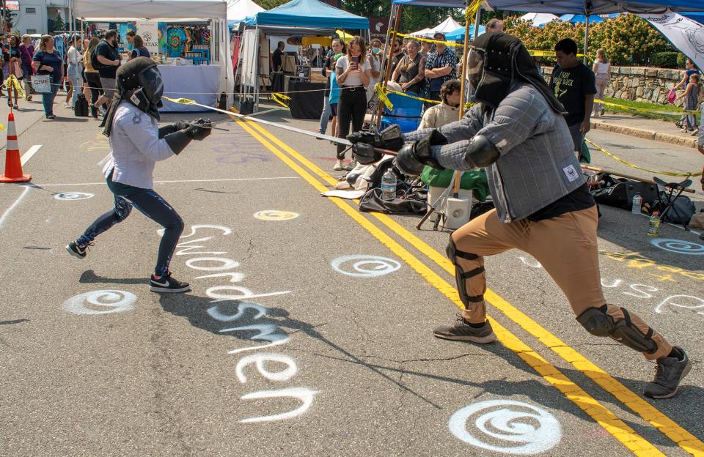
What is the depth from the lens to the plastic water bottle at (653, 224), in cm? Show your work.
Opposite edges: (656, 210), (652, 237)
Physical size parallel to the image plane ≈ 27.7 cm
Size in pixels = sqrt((656 - 652)^2 + (237 - 210)^2) = 27 px
Focal length ≈ 710 px
Depth = focal length * physical size / size in pixels = 710 * 27.7 / 27 = 728.4 cm
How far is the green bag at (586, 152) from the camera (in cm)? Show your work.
Opposite edges: (585, 139), (583, 162)
Physical size parallel to the image plane ≈ 29.3 cm
Size in pixels = sqrt((585 - 583)^2 + (162 - 139)^2) = 23 px
Depth = focal length * physical size / size in pixels = 710 * 29.3 / 23 = 904.5 cm
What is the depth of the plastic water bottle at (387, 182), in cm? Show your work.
Opposite edges: (389, 168), (387, 199)
Physical size parallel to the image plane ≈ 35.7 cm
Size in pixels = sqrt((389 - 387)^2 + (199 - 168)^2) = 31 px
Depth = focal length * physical size / size in pixels = 710 * 35.7 / 31 = 817.6 cm
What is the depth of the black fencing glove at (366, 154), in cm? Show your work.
Opposite edges: (351, 147), (382, 156)
Physical size parallel to the image plane ≈ 18.7 cm
Size in pixels = sqrt((382 - 351)^2 + (156 - 147)^2) = 32 px
Depth = focal length * physical size / size in pixels = 710 * 18.7 / 32 = 414.9 cm
